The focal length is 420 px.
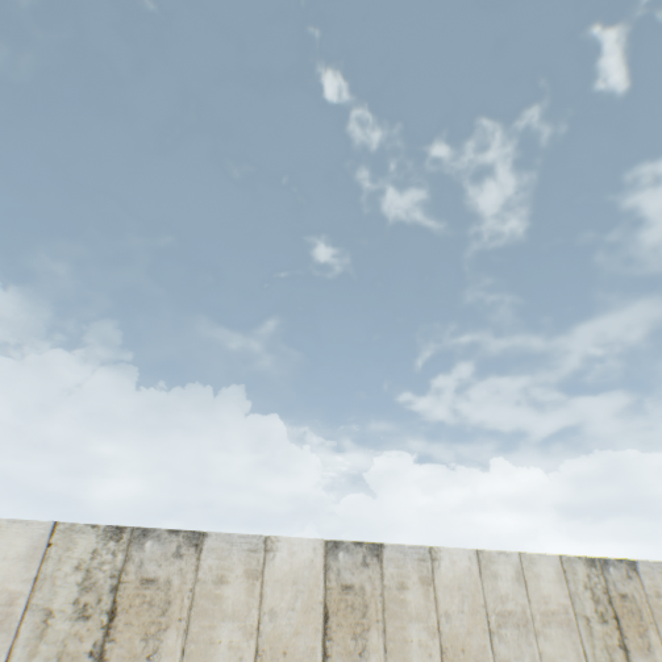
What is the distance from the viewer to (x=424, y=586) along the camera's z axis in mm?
8543

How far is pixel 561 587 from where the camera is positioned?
9.45m

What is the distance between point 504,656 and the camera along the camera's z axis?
822 cm

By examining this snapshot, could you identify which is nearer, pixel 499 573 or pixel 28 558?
pixel 28 558

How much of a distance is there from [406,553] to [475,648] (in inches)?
88.1

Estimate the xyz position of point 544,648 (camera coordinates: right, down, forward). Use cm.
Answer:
(465, 698, 855)

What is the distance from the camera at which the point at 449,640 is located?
318 inches

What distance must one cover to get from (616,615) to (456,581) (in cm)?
442

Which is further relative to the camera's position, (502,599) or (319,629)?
(502,599)

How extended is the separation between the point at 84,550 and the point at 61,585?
0.55 meters

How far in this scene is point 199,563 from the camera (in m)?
7.59

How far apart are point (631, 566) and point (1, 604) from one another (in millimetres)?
13685

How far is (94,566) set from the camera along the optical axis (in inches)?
281

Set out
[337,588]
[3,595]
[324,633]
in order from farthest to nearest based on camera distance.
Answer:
[337,588] > [324,633] > [3,595]

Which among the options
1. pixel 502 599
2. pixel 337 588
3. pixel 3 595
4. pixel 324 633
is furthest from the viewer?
pixel 502 599

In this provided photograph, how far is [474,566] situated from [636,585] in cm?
484

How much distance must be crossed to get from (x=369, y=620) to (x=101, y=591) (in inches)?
191

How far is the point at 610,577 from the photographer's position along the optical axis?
32.8 feet

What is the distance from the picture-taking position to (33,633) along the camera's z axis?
643cm

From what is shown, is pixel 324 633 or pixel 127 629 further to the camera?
pixel 324 633

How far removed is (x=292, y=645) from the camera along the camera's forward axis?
7287 millimetres

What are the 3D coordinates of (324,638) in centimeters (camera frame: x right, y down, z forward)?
(-10, 579, 748)

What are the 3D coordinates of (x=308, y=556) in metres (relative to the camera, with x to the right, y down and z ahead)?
(-0.43, 4.61, 8.22)
